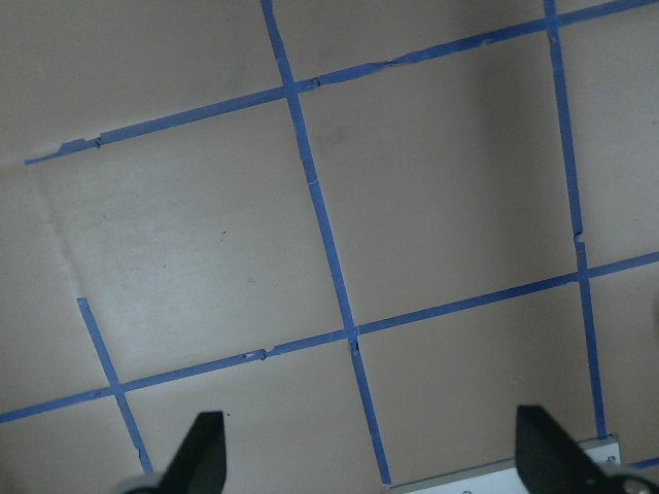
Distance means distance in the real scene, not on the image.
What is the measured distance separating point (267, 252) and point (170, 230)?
0.094 meters

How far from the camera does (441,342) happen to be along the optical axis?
0.492m

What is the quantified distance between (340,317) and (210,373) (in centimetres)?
14.6

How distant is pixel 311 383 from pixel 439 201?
22.7 centimetres

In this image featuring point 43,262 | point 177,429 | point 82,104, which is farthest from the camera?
point 177,429

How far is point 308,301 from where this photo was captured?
18.77 inches

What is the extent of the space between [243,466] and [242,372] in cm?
11.4

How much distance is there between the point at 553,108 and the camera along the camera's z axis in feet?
1.441

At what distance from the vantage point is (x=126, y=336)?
1.572 ft

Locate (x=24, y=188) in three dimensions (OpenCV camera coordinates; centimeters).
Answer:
(-28.4, -5.4, 44.1)

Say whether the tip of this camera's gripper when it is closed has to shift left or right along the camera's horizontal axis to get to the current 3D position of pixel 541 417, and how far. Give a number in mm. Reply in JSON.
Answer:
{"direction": "right", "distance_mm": 47}

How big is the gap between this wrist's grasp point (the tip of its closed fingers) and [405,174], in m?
0.321

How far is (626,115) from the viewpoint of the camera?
1.452 feet

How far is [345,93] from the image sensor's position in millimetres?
430

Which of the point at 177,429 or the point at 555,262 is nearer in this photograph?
the point at 555,262

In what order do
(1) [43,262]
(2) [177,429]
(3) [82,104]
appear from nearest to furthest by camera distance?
(3) [82,104] → (1) [43,262] → (2) [177,429]

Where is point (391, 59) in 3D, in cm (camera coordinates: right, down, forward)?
(5.3, -16.7, 42.4)

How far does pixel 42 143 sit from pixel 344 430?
0.408 metres

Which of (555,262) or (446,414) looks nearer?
(555,262)

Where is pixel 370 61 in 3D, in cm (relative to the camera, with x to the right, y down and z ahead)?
(3.4, -16.5, 42.4)

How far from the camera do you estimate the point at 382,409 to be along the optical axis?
0.508m

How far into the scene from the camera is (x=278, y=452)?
1.696ft

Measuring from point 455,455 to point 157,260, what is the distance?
1.240 ft

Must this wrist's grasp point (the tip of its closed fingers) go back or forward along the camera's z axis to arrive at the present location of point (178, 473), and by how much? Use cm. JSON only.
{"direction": "back", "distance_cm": 4.8}

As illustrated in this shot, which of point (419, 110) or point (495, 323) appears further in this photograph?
point (495, 323)

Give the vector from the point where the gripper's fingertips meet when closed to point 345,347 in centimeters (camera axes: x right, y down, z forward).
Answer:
(0.2, 4.5, 33.0)

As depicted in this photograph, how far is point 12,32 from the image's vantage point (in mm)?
409
